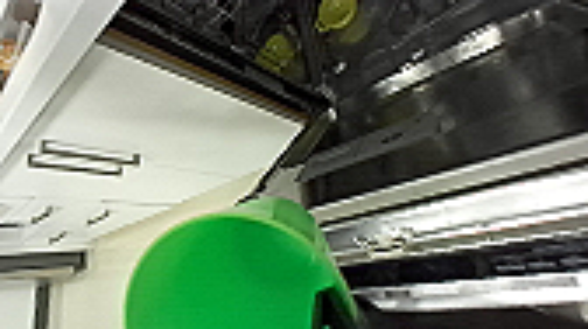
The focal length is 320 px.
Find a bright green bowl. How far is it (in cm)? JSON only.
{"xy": [222, 271], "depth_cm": 17.7}
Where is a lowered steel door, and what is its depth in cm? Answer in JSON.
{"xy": [495, 211], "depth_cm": 25.3}
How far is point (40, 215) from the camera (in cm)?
140.4
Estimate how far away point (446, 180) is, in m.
0.279
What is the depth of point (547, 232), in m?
0.236
